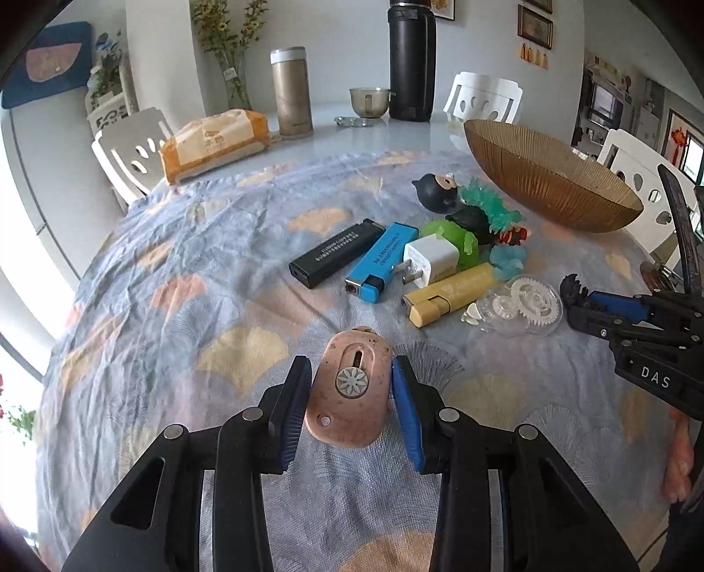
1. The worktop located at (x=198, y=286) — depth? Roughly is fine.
19 cm
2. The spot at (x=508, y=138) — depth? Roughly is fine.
33 cm
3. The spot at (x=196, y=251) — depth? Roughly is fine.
22 cm
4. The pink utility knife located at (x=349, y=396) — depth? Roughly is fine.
11 cm
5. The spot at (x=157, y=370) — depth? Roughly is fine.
14 cm
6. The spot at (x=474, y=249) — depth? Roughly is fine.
18 cm
